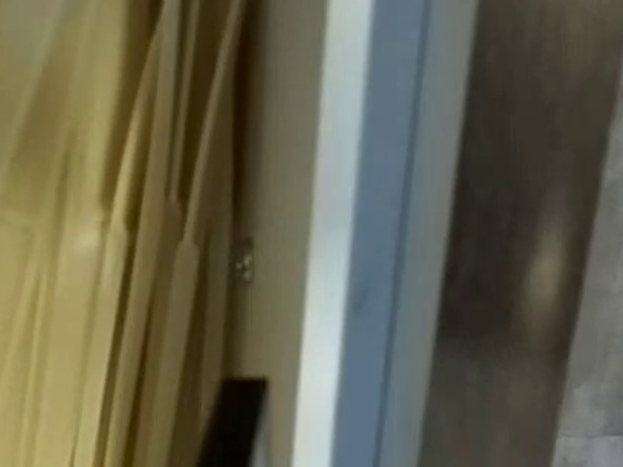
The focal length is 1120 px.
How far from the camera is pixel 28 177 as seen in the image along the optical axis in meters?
0.212

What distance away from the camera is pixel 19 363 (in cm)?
22.6

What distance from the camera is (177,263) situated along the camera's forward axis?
0.221 m

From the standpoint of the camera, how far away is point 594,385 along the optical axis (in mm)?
1025

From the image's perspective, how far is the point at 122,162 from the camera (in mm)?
212

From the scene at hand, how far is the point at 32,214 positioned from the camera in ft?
0.705

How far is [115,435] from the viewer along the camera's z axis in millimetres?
235

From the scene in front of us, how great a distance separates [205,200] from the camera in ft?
0.710
